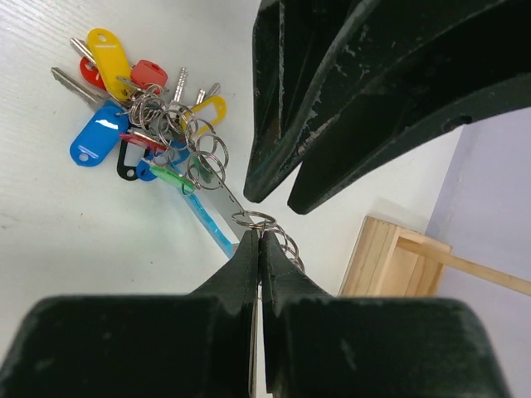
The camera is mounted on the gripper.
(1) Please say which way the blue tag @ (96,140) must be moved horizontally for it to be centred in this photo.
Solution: right
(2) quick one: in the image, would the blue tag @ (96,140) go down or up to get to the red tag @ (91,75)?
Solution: up
